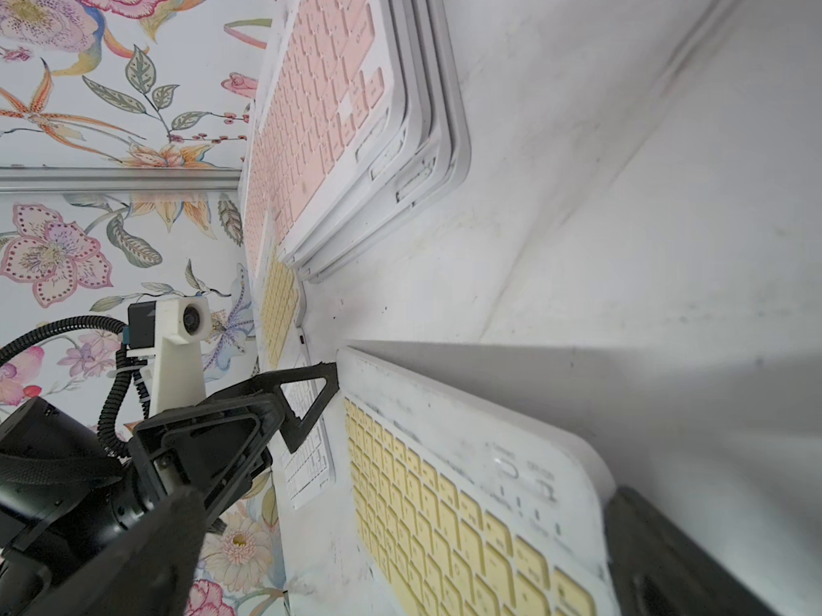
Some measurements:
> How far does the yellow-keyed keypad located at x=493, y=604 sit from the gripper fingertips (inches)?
2.8 in
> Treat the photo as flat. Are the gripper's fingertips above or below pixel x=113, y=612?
above
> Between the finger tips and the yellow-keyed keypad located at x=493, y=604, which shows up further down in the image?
the yellow-keyed keypad located at x=493, y=604
